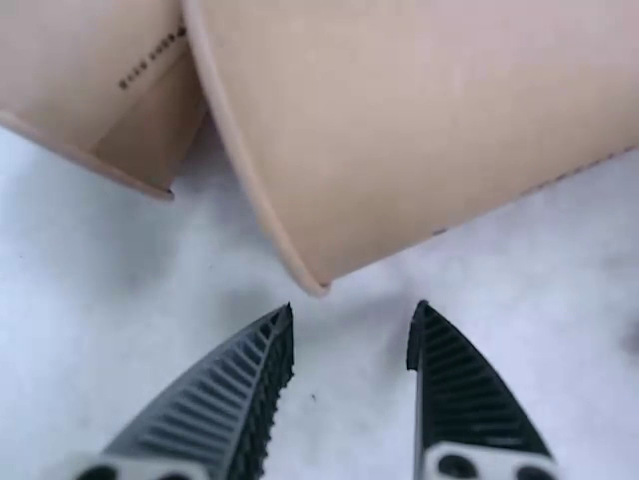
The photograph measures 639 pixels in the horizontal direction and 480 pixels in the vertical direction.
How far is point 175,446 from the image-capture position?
0.077 m

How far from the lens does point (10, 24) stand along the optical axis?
0.261 feet

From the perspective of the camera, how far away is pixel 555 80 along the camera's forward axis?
70 mm

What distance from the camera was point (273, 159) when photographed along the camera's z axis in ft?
0.227

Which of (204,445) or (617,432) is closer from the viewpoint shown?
(204,445)

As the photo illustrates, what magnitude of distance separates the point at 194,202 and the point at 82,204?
1.74 inches

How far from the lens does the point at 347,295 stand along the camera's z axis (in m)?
0.133

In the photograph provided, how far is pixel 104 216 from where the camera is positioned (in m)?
0.157

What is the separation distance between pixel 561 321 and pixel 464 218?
0.052m

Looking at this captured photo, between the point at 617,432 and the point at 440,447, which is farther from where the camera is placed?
the point at 617,432

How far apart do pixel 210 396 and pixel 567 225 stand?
0.097m

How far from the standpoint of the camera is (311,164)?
71mm

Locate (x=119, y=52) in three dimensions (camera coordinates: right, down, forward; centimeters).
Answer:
(-4.1, -3.8, 9.2)

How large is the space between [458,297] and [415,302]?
0.038ft

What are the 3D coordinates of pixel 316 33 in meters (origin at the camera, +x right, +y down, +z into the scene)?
(-0.001, -0.031, 0.068)

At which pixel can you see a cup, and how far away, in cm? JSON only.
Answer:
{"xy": [419, 131], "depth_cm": 7.2}

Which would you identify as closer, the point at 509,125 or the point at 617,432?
the point at 509,125

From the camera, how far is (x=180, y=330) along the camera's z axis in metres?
0.148
